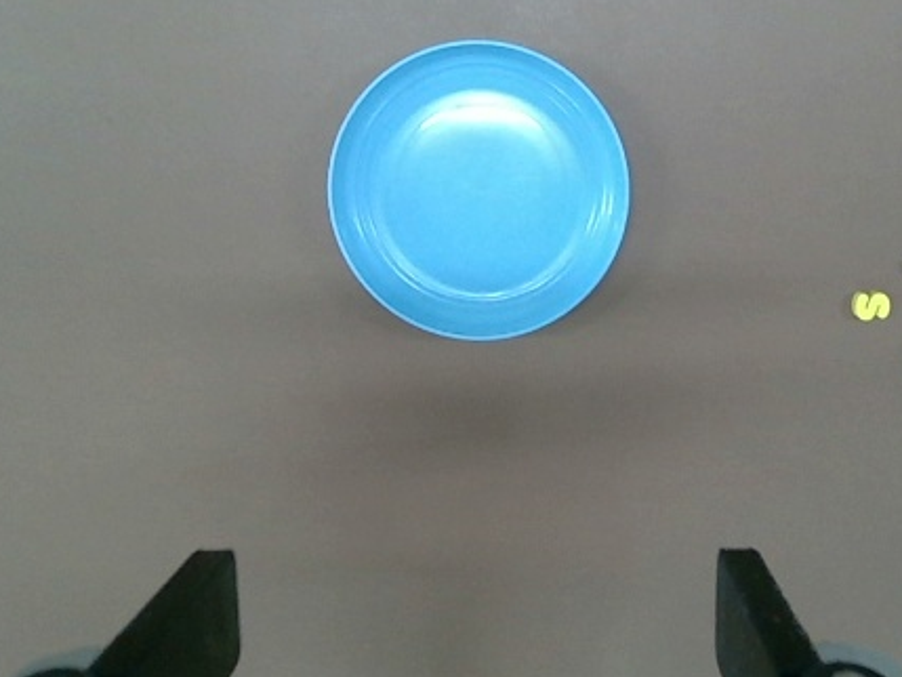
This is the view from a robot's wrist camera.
> Please check if the fingers are aligned to the blue plate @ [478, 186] within 3 centimeters. Reply YES or NO.
NO.
> remaining TCP advance to the blue plate in cm?
About 39.9 centimeters.
